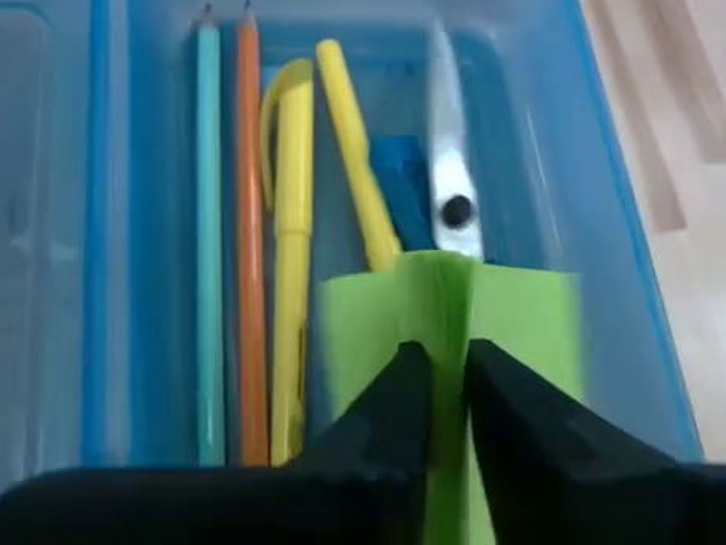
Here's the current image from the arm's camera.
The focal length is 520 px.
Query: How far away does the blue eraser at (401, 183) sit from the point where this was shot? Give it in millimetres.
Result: About 165 millimetres
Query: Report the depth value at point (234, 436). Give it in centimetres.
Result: About 15 centimetres
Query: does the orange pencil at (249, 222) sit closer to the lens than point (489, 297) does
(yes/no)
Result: No
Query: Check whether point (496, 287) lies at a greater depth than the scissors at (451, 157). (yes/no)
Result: No
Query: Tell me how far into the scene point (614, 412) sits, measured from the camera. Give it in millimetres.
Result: About 154 millimetres
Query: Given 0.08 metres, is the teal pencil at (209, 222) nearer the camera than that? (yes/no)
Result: No
